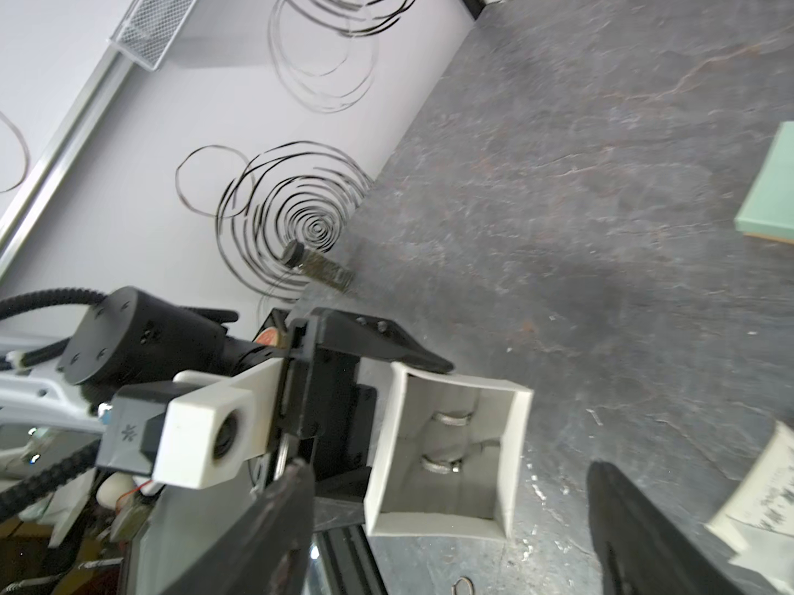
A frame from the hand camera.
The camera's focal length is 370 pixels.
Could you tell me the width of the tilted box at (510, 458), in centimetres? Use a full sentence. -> The width of the tilted box at (510, 458) is 7 centimetres.
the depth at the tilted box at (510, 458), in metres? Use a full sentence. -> From the lens, the tilted box at (510, 458) is about 0.19 metres away.
